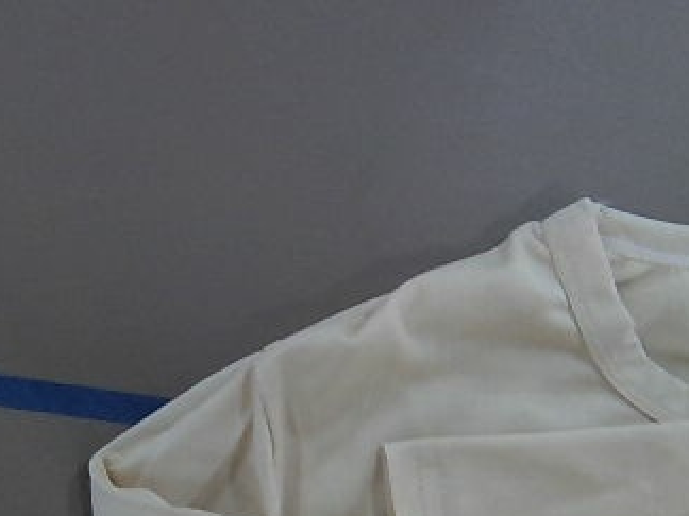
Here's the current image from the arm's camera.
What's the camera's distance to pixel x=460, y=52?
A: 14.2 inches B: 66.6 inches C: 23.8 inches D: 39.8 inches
A

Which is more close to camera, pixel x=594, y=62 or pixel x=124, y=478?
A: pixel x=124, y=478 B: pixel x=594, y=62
A

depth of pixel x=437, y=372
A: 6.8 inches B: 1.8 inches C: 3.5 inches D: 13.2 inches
D

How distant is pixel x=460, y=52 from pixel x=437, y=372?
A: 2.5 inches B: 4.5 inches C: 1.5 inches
B

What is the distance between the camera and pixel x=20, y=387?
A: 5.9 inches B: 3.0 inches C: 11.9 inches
C

